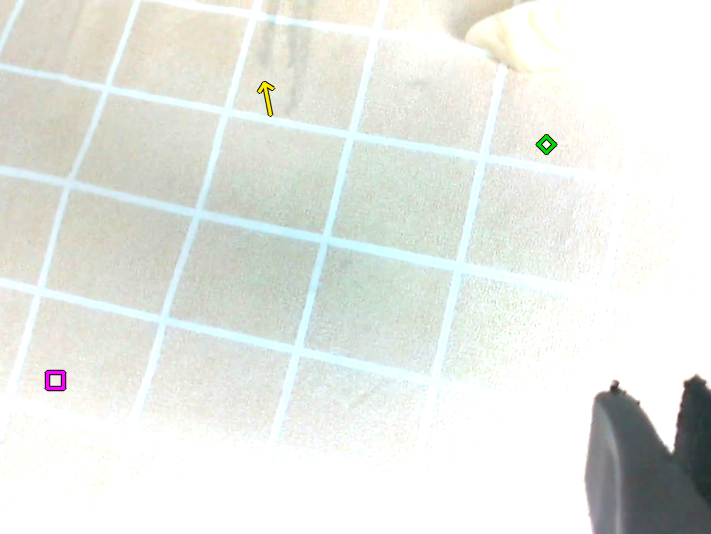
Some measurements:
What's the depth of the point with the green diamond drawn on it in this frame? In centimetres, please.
23.3
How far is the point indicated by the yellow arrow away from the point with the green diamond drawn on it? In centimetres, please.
10.7
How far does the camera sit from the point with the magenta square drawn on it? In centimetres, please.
24.4
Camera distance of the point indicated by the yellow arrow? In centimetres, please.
25.6
